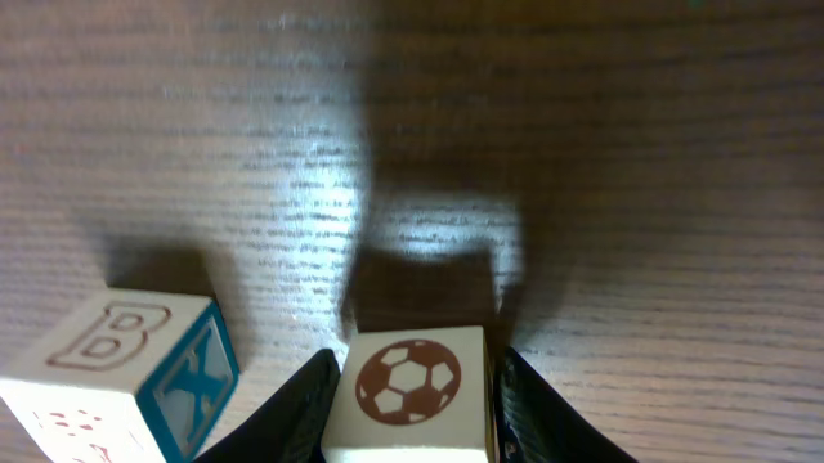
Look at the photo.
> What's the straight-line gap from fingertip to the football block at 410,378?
1.3 centimetres
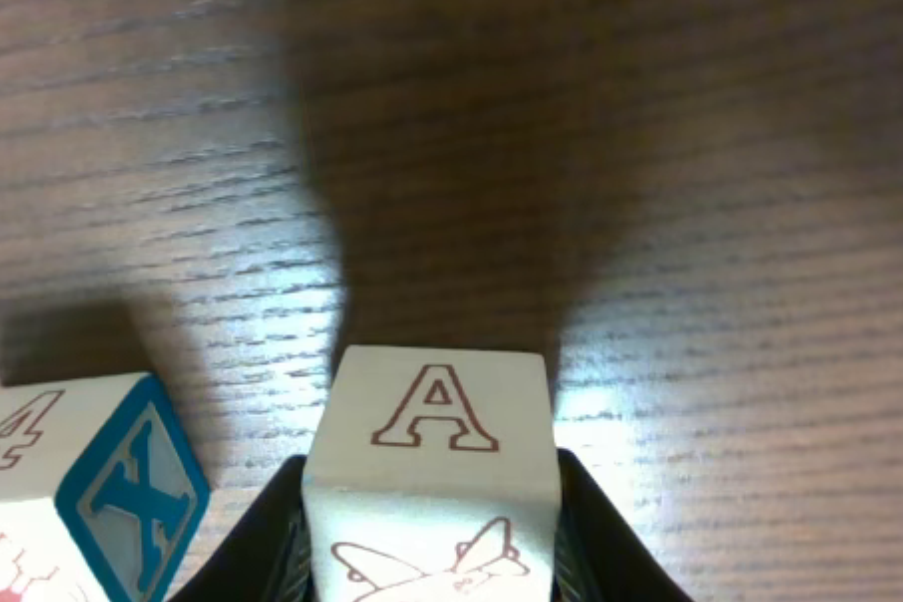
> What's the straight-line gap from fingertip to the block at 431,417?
1.9 centimetres
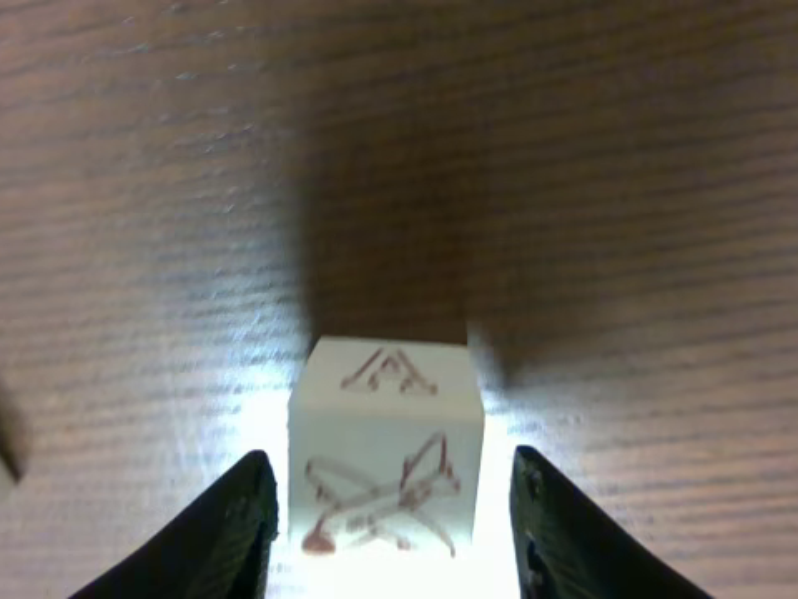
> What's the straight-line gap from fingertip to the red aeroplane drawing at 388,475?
1.4 centimetres
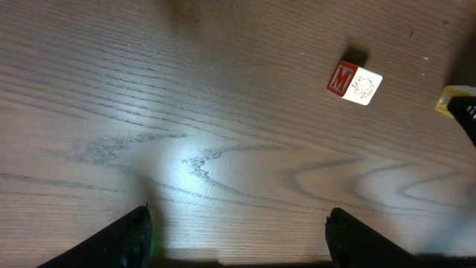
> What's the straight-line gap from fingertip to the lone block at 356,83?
17.7 centimetres
